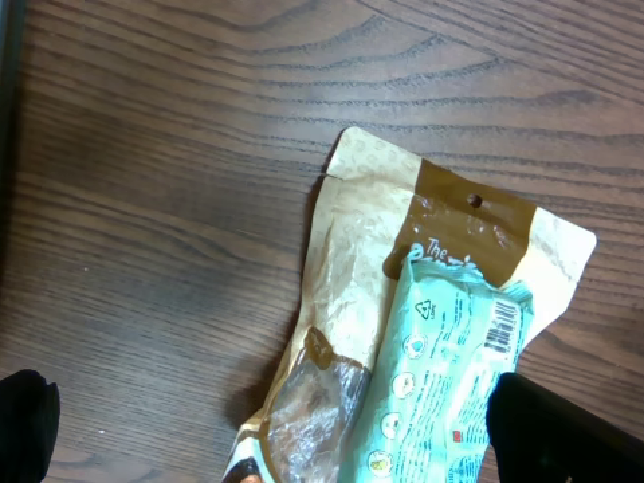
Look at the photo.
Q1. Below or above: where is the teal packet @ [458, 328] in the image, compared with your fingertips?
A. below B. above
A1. B.

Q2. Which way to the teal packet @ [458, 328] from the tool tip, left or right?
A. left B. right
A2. B.

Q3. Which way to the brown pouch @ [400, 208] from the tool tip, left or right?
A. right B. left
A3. A.

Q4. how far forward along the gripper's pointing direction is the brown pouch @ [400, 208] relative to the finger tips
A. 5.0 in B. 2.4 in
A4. A.

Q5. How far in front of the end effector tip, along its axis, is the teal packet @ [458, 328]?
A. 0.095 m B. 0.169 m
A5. A.

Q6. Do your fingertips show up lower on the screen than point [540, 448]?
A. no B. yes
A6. A.

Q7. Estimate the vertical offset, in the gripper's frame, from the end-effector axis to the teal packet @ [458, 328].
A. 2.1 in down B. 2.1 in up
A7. A.

